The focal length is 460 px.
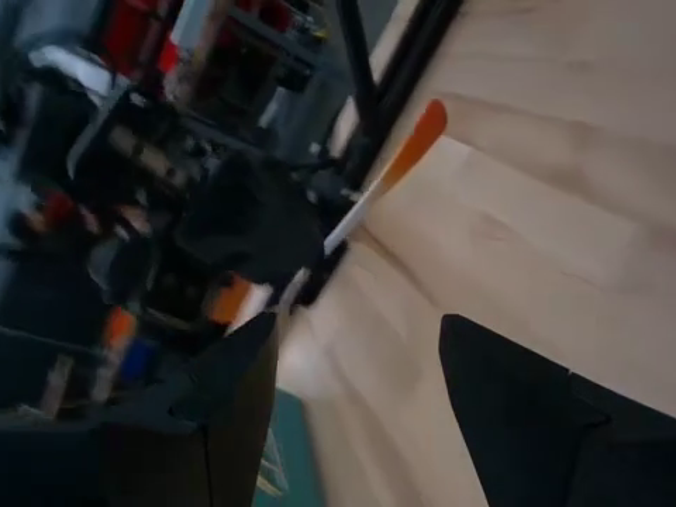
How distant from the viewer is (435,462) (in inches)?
13.81

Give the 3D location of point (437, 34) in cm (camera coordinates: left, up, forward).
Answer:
(-11.9, 26.3, 55.1)

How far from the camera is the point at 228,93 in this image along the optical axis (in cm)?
289.5

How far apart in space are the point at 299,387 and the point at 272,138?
7.646 ft

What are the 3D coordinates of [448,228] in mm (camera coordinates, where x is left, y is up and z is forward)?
(-103, 23, 428)

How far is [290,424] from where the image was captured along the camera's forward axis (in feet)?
1.645

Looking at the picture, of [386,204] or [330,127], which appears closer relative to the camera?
[386,204]

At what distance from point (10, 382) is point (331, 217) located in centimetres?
466.9

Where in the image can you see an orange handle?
(427,126)

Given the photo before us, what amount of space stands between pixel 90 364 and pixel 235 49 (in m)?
2.807

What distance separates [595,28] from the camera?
35.9 centimetres

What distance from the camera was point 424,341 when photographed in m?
0.406

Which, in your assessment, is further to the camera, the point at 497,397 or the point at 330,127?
the point at 330,127

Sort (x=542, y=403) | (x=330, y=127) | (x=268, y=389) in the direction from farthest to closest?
(x=330, y=127)
(x=268, y=389)
(x=542, y=403)

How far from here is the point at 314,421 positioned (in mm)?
512

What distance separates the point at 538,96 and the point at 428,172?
131 mm

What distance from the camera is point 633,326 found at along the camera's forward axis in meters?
0.264

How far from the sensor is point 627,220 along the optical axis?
28.7 cm
